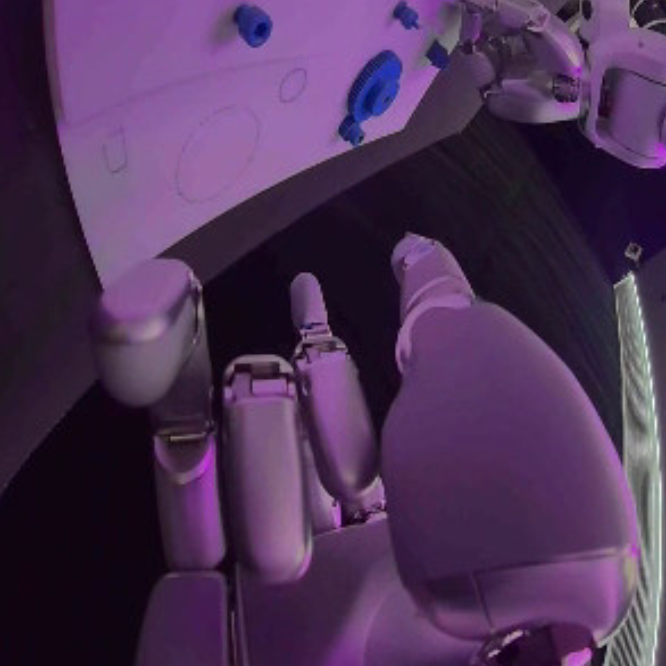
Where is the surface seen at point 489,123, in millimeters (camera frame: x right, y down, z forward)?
(945, -1082, 1589)

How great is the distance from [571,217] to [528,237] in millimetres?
799

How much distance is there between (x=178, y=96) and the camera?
0.13m

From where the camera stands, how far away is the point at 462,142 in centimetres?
142.5

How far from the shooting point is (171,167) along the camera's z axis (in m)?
0.16

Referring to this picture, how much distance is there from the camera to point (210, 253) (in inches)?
10.80

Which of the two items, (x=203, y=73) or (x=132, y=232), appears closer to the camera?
(x=203, y=73)

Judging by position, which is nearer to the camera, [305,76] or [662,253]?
[305,76]

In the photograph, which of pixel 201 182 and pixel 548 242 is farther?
pixel 548 242

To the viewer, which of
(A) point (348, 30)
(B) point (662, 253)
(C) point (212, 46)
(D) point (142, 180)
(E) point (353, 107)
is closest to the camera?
(C) point (212, 46)

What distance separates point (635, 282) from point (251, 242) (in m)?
2.92

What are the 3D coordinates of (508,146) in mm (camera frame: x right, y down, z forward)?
(1108, -1008, 1646)

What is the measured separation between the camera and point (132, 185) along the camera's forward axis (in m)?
0.14

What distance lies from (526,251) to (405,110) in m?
1.57

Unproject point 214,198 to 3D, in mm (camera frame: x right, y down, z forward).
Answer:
(-89, -78, 212)

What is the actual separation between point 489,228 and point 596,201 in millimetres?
1318

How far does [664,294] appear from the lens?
1.40m

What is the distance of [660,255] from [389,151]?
9.099ft

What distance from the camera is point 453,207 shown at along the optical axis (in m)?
1.32

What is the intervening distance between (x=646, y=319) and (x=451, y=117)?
235.8 cm

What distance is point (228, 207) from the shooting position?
0.770ft

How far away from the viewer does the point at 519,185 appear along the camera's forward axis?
5.298 feet

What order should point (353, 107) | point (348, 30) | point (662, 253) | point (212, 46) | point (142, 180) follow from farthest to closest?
point (662, 253) → point (353, 107) → point (348, 30) → point (142, 180) → point (212, 46)
